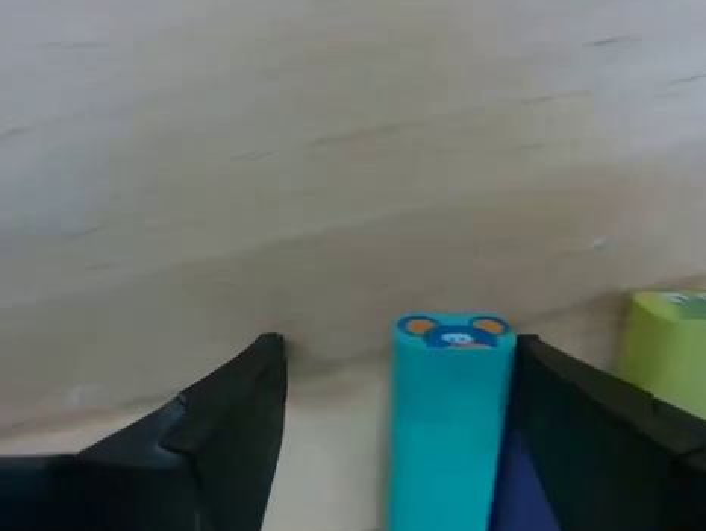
(1) How far vertically does the yellow-green block at <696, 333> sit from the gripper's forward line, in the gripper's own frame? Report lengths in cm. No need to be exact. Reply in plain English.
Solution: In the end effector frame, the vertical misalignment between the approach axis and the yellow-green block at <696, 333> is 1cm up.
(2) teleop check: sideways distance from claw to the yellow-green block at <696, 333>? Report lengths in cm. No need to be exact. Reply in plain English.
Solution: The arm's lateral step to align the jaws with the yellow-green block at <696, 333> is 6cm right.
(3) Range to the yellow-green block at <696, 333>? Report lengths in cm. No need to be exact. Reply in plain English.
Solution: The range from the camera to the yellow-green block at <696, 333> is 10cm.
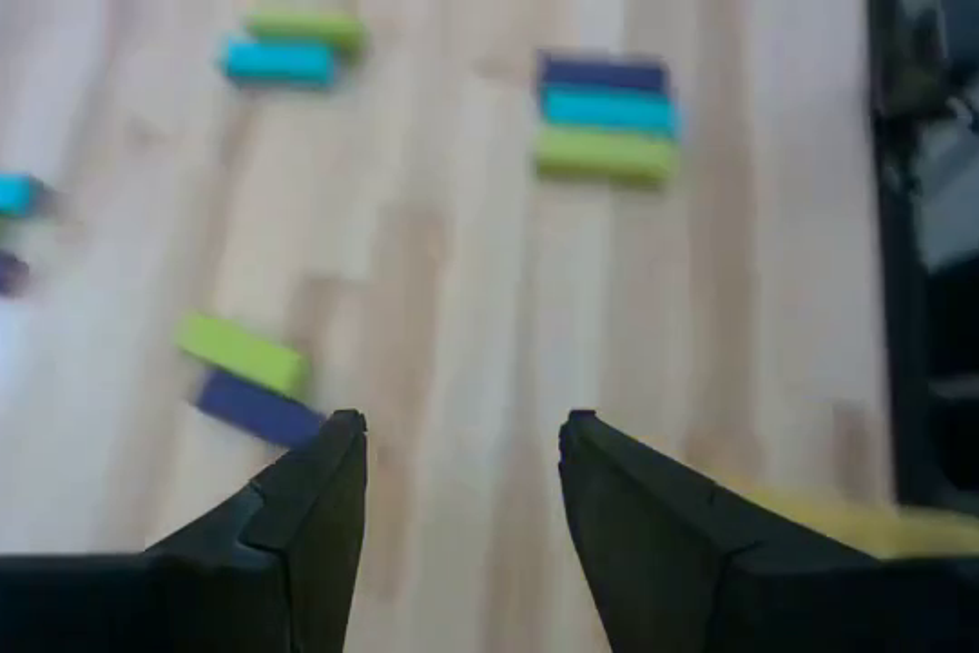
(4) How far vertically does the yellow-green bar at <577, 153> sit from the gripper's forward line, in the gripper's own frame? Report lengths in cm. No need to be exact. Reply in plain English.
Solution: In the end effector frame, the vertical misalignment between the approach axis and the yellow-green bar at <577, 153> is 4cm up.
(5) teleop check: sideways distance from claw to the yellow-green bar at <577, 153>? Report lengths in cm. No need to be exact. Reply in plain English.
Solution: The arm's lateral step to align the jaws with the yellow-green bar at <577, 153> is 8cm right.
(6) Range to the dark purple block at <238, 401>? Report lengths in cm. No need to be exact. Reply in plain English.
Solution: The range from the camera to the dark purple block at <238, 401> is 32cm.
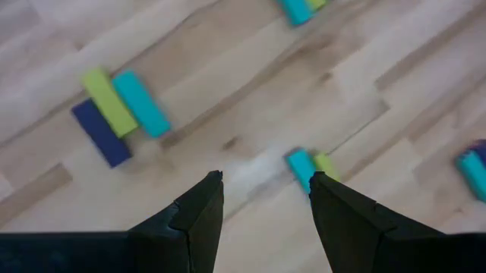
(7) teleop check: sideways distance from claw to the cyan block at <299, 159>? Report lengths in cm. No need to be exact. Reply in plain English.
Solution: The arm's lateral step to align the jaws with the cyan block at <299, 159> is 5cm right.
(8) Range to the cyan block at <299, 159>? Report lengths in cm. No need to be exact. Reply in plain English.
Solution: The range from the camera to the cyan block at <299, 159> is 29cm.
